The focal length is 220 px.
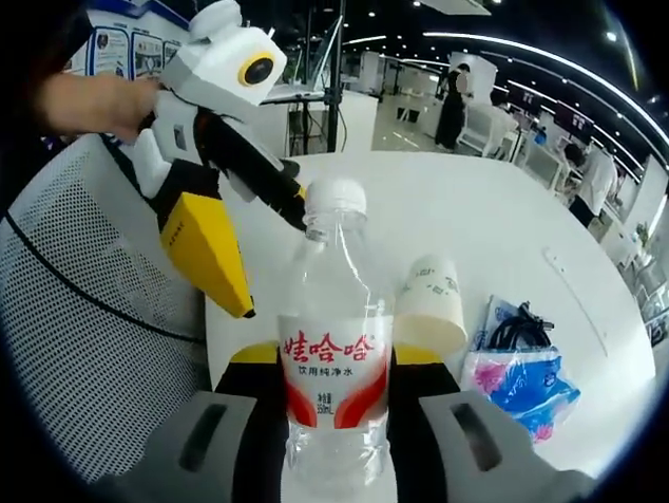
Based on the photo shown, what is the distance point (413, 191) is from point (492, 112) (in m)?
2.674

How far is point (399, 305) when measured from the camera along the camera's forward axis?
0.585ft

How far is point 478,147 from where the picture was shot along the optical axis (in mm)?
2083

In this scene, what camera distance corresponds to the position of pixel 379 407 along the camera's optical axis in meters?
0.075

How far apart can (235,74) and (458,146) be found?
3132 millimetres

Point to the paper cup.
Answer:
(429,304)

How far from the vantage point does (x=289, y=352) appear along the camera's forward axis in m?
0.082

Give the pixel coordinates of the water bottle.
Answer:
(337, 357)

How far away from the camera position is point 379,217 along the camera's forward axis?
0.337 meters

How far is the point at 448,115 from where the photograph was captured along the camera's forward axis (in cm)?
263.4

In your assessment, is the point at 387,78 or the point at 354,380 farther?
the point at 387,78

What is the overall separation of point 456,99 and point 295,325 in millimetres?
3695

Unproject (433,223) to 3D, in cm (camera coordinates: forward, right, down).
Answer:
(33.6, 16.0, -4.5)

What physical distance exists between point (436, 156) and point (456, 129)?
9.603 ft

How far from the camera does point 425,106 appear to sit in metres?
3.550

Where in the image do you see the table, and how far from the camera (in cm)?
(494, 209), 39.6 cm

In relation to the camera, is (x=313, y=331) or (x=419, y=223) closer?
(x=313, y=331)

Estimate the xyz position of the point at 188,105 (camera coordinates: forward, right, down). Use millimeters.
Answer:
(89, -87, -85)

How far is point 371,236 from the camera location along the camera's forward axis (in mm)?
304
